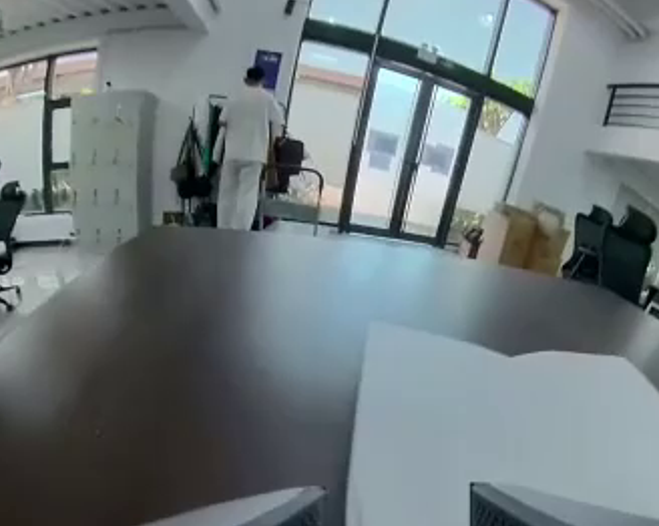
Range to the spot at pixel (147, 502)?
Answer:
11.4 centimetres
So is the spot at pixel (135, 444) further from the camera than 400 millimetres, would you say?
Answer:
Nope
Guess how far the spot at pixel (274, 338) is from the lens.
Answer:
26.6 centimetres
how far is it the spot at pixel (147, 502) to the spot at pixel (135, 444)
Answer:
4.0 centimetres
